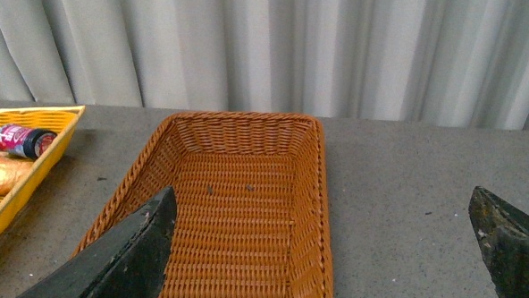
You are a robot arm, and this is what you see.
in-plane offset from the gripper's centerline to the basket @ (242, 255): 2.3 inches to the left, 10.5 inches down
the basket @ (242, 255) axial distance ahead of gripper: 7.5 inches
